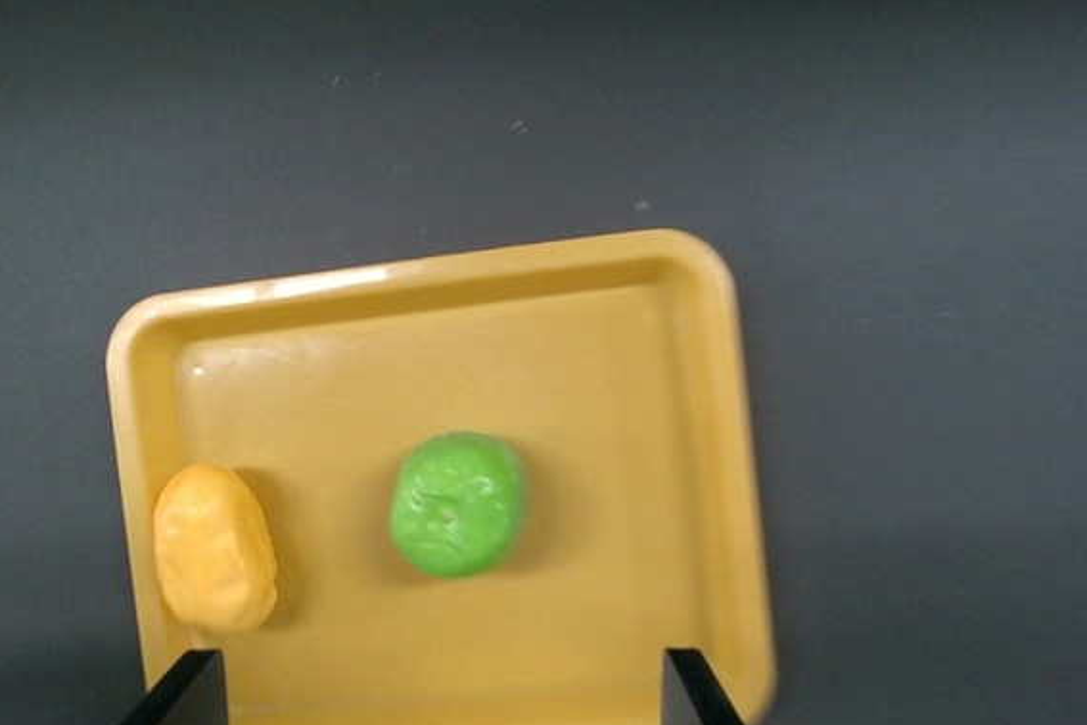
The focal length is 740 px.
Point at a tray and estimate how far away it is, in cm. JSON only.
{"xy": [591, 351], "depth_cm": 39.7}
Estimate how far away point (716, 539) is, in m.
0.39
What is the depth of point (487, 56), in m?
0.40
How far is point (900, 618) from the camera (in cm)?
39.2
